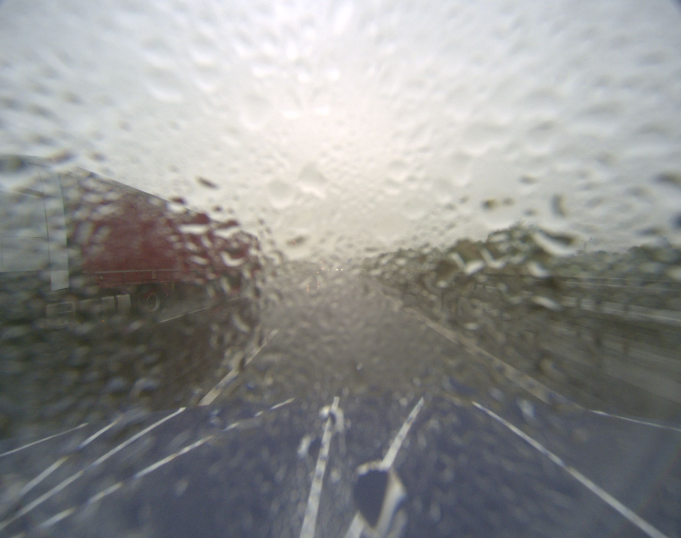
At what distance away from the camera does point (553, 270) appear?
4524cm

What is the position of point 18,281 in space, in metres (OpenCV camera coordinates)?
(-6.07, 0.23, 4.77)

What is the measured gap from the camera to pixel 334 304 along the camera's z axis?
10.2 meters

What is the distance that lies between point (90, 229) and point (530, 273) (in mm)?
50374

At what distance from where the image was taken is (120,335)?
6.58 meters

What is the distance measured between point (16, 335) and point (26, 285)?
3.03 feet

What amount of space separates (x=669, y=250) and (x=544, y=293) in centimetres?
3042

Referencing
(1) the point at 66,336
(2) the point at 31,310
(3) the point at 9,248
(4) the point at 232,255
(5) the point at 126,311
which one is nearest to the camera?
(3) the point at 9,248

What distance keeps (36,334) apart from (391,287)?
16.7 m

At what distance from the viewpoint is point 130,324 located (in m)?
6.86

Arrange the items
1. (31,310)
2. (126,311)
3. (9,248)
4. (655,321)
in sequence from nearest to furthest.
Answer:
(9,248)
(31,310)
(126,311)
(655,321)

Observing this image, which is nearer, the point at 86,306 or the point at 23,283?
the point at 23,283

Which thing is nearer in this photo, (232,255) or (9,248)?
(9,248)

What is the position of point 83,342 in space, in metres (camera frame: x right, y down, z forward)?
(-5.96, 1.71, 5.91)

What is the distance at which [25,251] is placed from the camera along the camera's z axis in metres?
4.90

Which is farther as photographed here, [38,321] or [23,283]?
[38,321]

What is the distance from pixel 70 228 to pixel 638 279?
38.4 metres

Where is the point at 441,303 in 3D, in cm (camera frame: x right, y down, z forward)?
(428, 144, 1094)

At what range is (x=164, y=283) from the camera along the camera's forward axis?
8.79 metres

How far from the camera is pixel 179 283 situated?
377 inches

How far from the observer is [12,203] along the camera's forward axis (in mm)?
4727

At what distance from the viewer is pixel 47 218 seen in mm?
5315

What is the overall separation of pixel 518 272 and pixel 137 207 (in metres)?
50.5
